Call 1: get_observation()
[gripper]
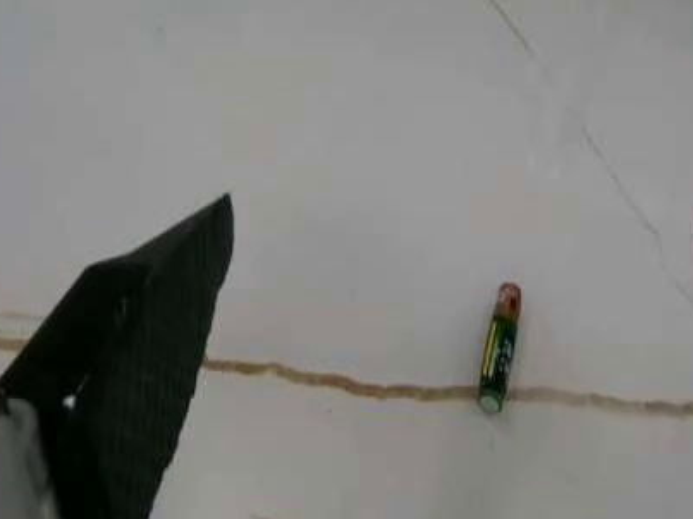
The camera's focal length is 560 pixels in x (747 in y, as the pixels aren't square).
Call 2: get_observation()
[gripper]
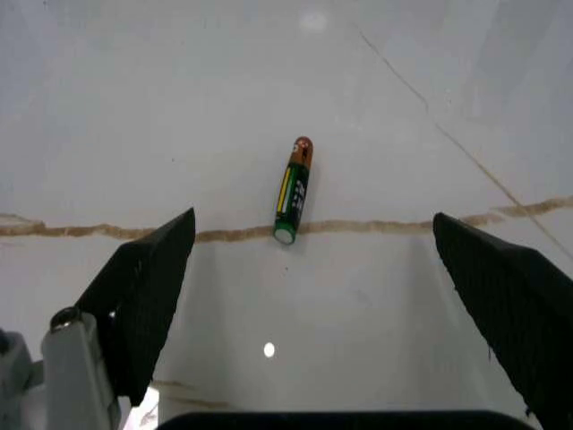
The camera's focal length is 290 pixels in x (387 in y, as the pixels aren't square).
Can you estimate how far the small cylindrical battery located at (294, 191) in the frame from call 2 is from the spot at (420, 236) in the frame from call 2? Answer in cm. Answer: Roughly 5.8cm
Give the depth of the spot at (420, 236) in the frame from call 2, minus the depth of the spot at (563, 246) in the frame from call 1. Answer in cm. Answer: -12.1cm
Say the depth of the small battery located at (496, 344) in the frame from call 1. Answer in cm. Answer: Roughly 21.3cm
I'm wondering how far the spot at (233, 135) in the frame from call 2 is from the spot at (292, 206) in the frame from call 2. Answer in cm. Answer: Roughly 5.5cm
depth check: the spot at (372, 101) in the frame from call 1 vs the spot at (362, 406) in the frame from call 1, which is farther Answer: The spot at (372, 101) in the frame from call 1
